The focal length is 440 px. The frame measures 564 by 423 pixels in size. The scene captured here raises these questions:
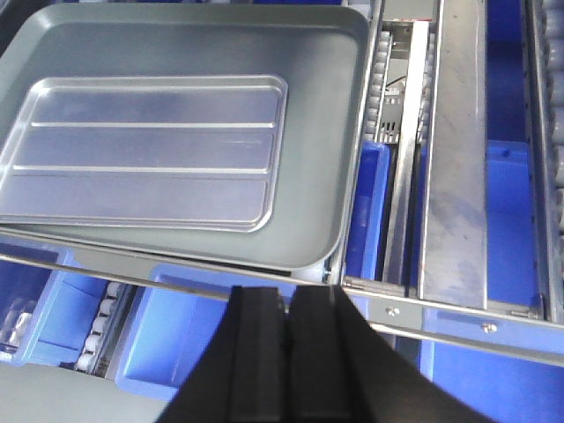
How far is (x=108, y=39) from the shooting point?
0.43m

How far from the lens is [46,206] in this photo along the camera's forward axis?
0.35m

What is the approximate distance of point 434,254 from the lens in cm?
27.2

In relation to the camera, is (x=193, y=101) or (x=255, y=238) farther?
(x=193, y=101)

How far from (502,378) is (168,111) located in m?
0.70

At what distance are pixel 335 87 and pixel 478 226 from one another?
0.17 meters

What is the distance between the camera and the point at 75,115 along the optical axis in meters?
0.39

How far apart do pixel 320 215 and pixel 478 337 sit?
12.5 centimetres

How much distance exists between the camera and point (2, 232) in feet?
1.11

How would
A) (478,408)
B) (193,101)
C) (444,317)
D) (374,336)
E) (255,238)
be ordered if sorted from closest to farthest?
(374,336)
(444,317)
(255,238)
(193,101)
(478,408)

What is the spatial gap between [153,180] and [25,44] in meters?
0.23

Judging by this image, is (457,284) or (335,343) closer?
(335,343)

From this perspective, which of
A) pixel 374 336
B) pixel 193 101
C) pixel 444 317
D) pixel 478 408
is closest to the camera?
pixel 374 336

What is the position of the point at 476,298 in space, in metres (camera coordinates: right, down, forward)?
(0.116, 0.060, 0.260)

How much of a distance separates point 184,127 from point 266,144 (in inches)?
2.96

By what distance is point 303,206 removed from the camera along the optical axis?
32.0 cm

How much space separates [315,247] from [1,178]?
0.27 meters

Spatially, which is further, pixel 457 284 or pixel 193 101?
pixel 193 101

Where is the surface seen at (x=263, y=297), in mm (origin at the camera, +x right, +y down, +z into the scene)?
(-4, 24, 104)

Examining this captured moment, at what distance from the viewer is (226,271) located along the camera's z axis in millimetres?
295

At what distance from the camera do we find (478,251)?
0.894 ft

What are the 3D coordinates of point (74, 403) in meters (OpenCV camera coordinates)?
(-0.475, 0.473, 1.003)

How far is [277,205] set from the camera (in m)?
0.32
